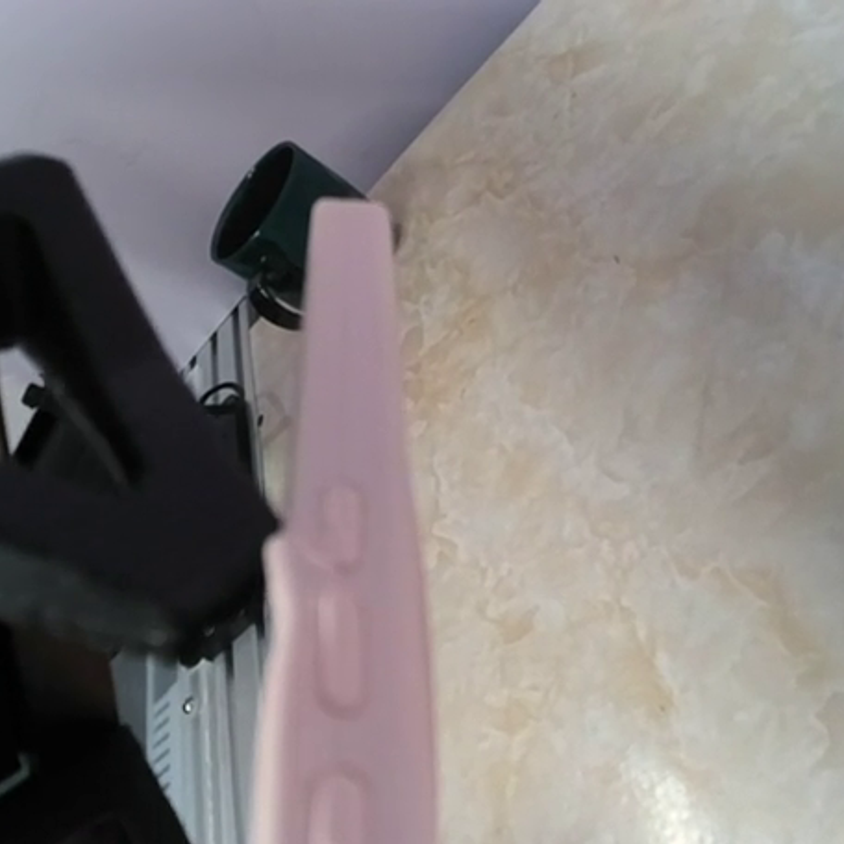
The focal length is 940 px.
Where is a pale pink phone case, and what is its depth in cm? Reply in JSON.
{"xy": [347, 726], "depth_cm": 6.2}
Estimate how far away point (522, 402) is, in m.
0.419
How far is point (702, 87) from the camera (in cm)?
41.0
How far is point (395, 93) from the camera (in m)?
0.636
